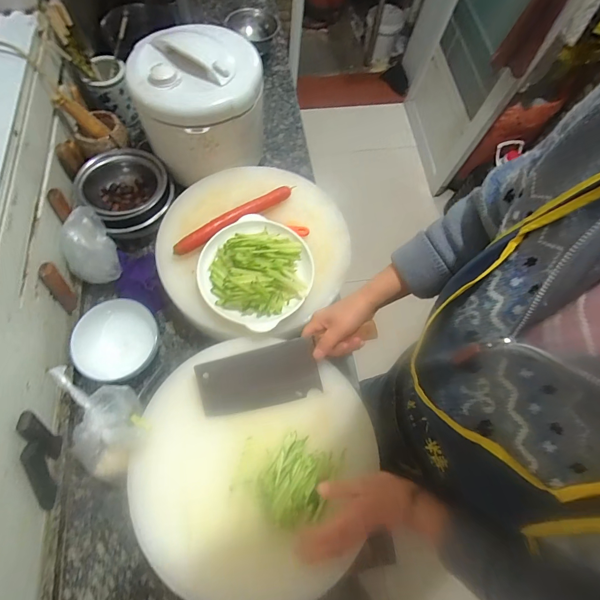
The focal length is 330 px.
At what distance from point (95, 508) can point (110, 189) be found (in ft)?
2.053

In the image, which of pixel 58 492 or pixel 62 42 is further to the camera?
pixel 62 42

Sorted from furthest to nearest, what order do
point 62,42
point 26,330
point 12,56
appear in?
point 62,42 → point 12,56 → point 26,330

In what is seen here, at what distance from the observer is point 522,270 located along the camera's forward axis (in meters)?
0.278

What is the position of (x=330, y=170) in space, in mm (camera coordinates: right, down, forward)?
(177, -785, 2012)

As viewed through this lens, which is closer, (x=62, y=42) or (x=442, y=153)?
(x=62, y=42)

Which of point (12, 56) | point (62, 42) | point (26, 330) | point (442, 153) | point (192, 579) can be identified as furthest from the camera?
point (442, 153)

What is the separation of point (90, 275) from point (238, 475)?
455 millimetres

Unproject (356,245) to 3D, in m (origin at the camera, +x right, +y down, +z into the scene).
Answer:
(0.339, -0.341, 2.074)

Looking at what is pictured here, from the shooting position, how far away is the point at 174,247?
0.597 metres

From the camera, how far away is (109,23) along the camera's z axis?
2.760ft

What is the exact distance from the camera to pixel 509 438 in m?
0.259

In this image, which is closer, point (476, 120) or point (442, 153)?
point (476, 120)

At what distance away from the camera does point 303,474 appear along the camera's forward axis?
0.479 metres

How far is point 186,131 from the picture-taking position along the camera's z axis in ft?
1.968

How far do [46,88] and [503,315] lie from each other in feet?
2.794

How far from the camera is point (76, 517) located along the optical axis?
1.755 feet

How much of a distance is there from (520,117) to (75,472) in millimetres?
1880

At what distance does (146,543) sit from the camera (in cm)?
44.7

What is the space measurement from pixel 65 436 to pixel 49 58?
2.489 ft

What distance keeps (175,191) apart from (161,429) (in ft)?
1.647

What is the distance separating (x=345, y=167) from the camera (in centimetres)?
202.2

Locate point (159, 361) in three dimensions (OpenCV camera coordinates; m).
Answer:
(-0.275, 0.118, 0.635)
